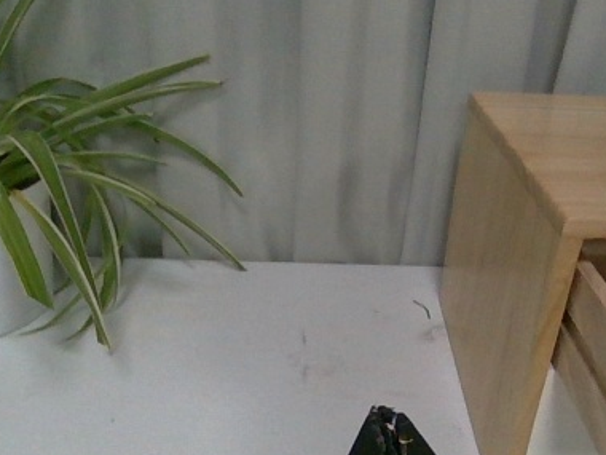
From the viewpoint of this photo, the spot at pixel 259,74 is 60.7cm away.
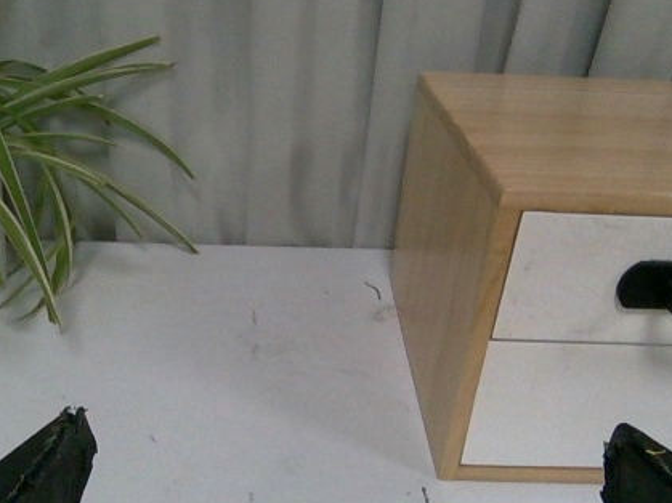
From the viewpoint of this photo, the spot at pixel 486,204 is 35.7cm away.
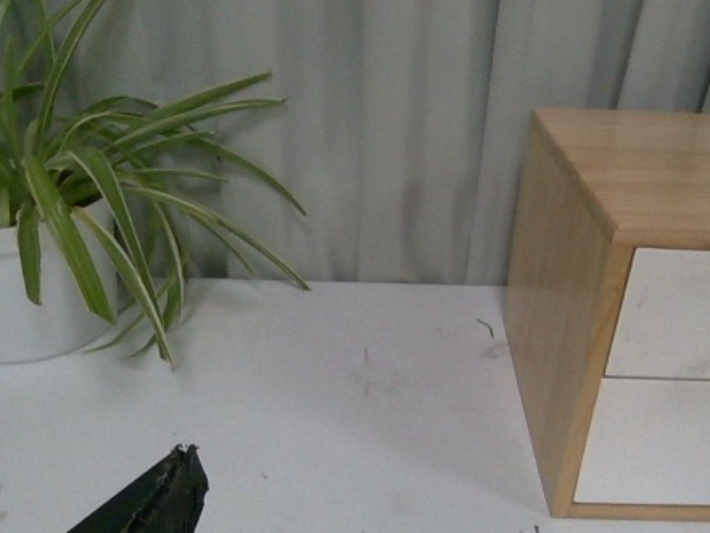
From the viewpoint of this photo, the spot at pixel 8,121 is 56.2cm away.
